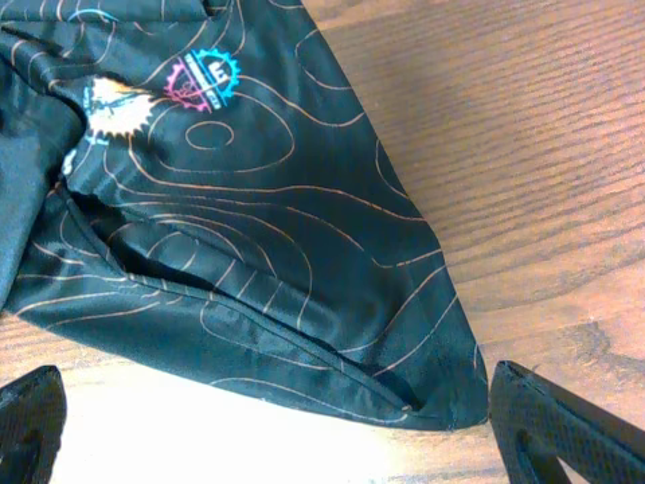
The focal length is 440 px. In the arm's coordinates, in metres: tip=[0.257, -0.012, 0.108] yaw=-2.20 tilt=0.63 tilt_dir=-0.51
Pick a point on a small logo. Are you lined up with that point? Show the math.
Small logo: at (206, 75)
Where the gripper would land if lowered vertically: (294, 359)
Gap right in the picture ≈ -0.048 m
Gap up in the picture ≈ 0.149 m
Picture right, in the arm's axes = (cos(yaw), sin(yaw)) = (cos(-2.20), sin(-2.20)) = (-0.589, -0.808)
Picture up, in the arm's axes = (-sin(yaw), cos(yaw)) = (0.808, -0.589)
Move = gap right × picture right + gap up × picture up = -0.048 × (-0.589, -0.808) + 0.149 × (0.808, -0.589) = (0.149, -0.049) m
New position = tip + move = (0.257, -0.012) + (0.149, -0.049) = (0.406, -0.061) m
Length of the move = √(0.149² + (-0.049)²) = 0.157 m
Lined up (within 0.02 m)? 0.157 ≥ 0.02, so no
